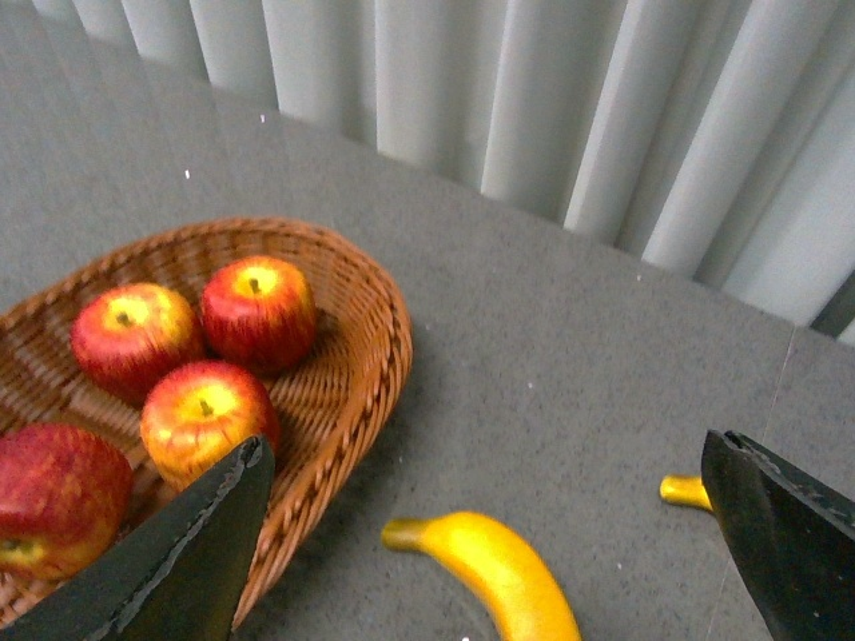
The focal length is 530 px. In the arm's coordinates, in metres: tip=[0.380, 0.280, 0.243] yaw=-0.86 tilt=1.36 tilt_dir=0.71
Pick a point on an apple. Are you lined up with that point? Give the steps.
Apple: pixel (206, 406)
Spot straight below the gripper: below the picture
Error right in the picture ≈ -0.120 m
Error up in the picture ≈ 0.114 m
Picture right, in the arm's axes = (cos(yaw), sin(yaw)) = (cos(-0.86), sin(-0.86)) = (0.652, -0.758)
Picture up, in the arm's axes = (-sin(yaw), cos(yaw)) = (0.758, 0.652)
Move = error right × picture right + error up × picture up = -0.120 × (0.652, -0.758) + 0.114 × (0.758, 0.652) = (0.008, 0.165) m
New position = tip + move = (0.380, 0.280) + (0.008, 0.165) = (0.388, 0.445) m
Length of the move = √(0.008² + 0.165²) = 0.165 m
Lined up (within 0.02 m)? 0.165 ≥ 0.02, so no
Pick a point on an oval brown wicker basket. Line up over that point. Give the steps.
Oval brown wicker basket: pixel (334, 403)
Spot straight below the gripper: below the picture
Error right in the picture ≈ -0.067 m
Error up in the picture ≈ 0.167 m
Picture right, in the arm's axes = (cos(yaw), sin(yaw)) = (cos(-0.86), sin(-0.86)) = (0.652, -0.758)
Picture up, in the arm's axes = (-sin(yaw), cos(yaw)) = (0.758, 0.652)
Move = error right × picture right + error up × picture up = -0.067 × (0.652, -0.758) + 0.167 × (0.758, 0.652) = (0.083, 0.160) m
New position = tip + move = (0.380, 0.280) + (0.083, 0.160) = (0.463, 0.440) m
Length of the move = √(0.083² + 0.160²) = 0.180 m
Lined up before the move (within 0.02 m)? 0.180 ≥ 0.02, so no
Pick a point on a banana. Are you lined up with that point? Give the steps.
Banana: pixel (488, 557)
Spot straight below the gripper: below the picture
Error right in the picture ≈ 0.027 m
Error up in the picture ≈ 0.062 m
Picture right, in the arm's axes = (cos(yaw), sin(yaw)) = (cos(-0.86), sin(-0.86)) = (0.652, -0.758)
Picture up, in the arm's axes = (-sin(yaw), cos(yaw)) = (0.758, 0.652)
Move = error right × picture right + error up × picture up = 0.027 × (0.652, -0.758) + 0.062 × (0.758, 0.652) = (0.065, 0.020) m
New position = tip + move = (0.380, 0.280) + (0.065, 0.020) = (0.445, 0.300) m
Length of the move = √(0.065² + 0.020²) = 0.068 m
Lined up (within 0.02 m)? 0.068 ≥ 0.02, so no
